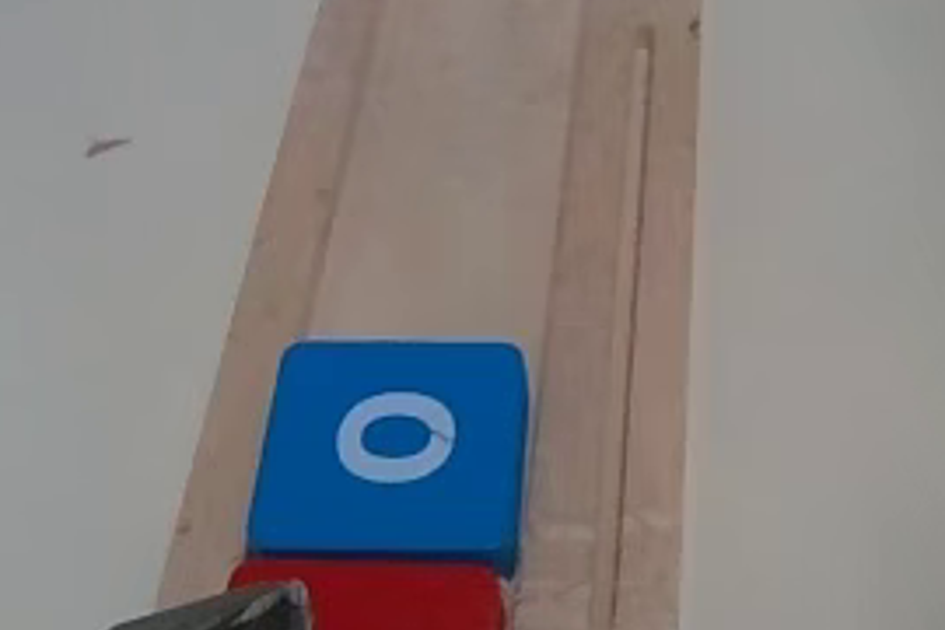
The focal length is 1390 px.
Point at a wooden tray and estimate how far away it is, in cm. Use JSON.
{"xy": [495, 127], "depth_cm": 20.3}
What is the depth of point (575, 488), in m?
0.165
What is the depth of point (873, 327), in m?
0.186
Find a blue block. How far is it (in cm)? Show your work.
Location: (393, 435)
Edges: (267, 439), (521, 461)
Size in the image = √((521 − 267)² + (461 − 439)²) = 255 px
Actual size ≈ 3.0 cm
Depth = focal length × actual size / size in the image = 1390 × 3.0 / 255 = 16.4 cm
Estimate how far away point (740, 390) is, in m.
0.179
